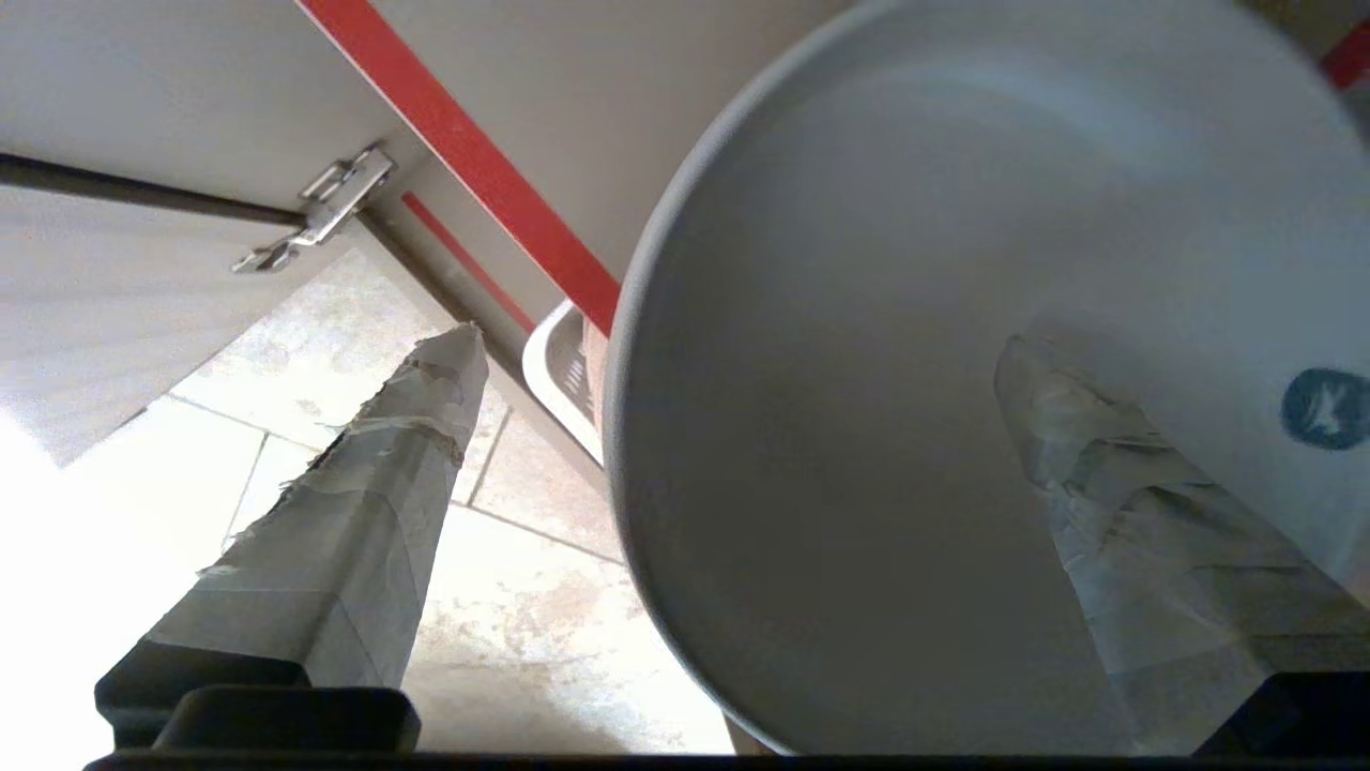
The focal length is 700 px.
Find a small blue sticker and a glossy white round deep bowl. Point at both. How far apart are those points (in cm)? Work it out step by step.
Small blue sticker: pixel (1324, 413), depth ≈ 10.5 cm
Glossy white round deep bowl: pixel (987, 169), depth ≈ 10.5 cm
Difference across the image ≈ 6.4 cm
Depth difference = 10.5 − 10.5 = 0.0 cm
Total distance = √(difference across the image² + depth difference²) = √(6.4² + 0.0²) = 6.4 cm
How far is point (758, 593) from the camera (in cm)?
10.2
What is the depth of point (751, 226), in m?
0.099
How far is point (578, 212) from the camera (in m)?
0.138
